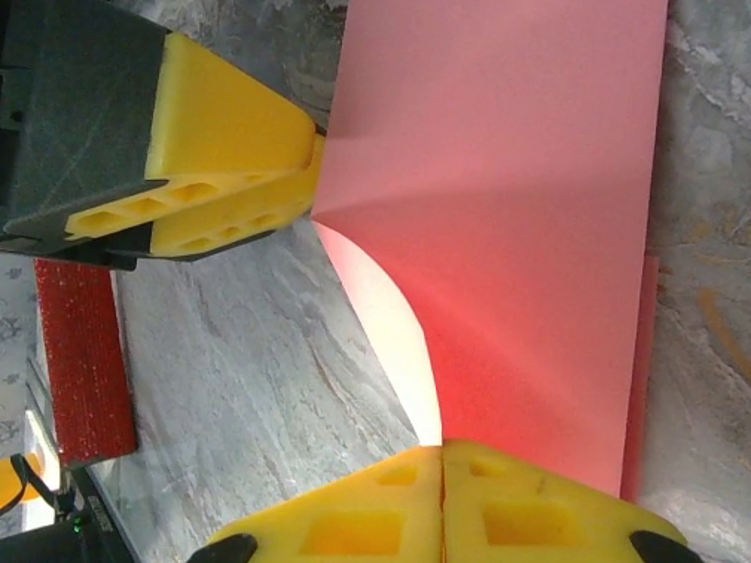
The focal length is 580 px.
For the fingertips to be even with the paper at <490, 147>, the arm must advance 2.3 inches.
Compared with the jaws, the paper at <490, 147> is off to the right.
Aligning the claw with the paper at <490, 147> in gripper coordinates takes 0.4 inches to the right and 1.5 inches up.
